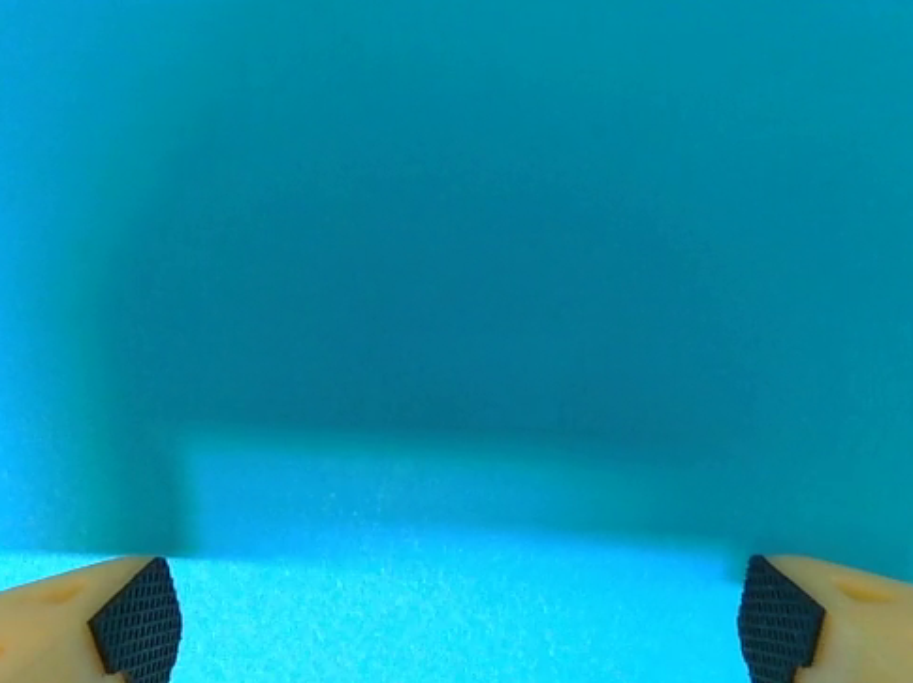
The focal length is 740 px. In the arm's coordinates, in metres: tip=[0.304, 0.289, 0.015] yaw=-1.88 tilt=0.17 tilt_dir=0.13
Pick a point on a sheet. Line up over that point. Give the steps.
Sheet: at (456, 136)
Going straight down, the gripper lands at: (464, 558)
Error right in the picture ≈ -0.001 m
Error up in the picture ≈ 0.055 m
Picture right, in the arm's axes = (cos(yaw), sin(yaw)) = (cos(-1.88), sin(-1.88)) = (-0.304, -0.953)
Picture up, in the arm's axes = (-sin(yaw), cos(yaw)) = (0.953, -0.304)
Move = error right × picture right + error up × picture up = -0.001 × (-0.304, -0.953) + 0.055 × (0.953, -0.304) = (0.053, -0.016) m
New position = tip + move = (0.304, 0.289) + (0.053, -0.016) = (0.357, 0.273) m
Length of the move = √(0.053² + (-0.016)²) = 0.055 m
Lined up before moving (within 0.02 m)? 0.055 ≥ 0.02, so no
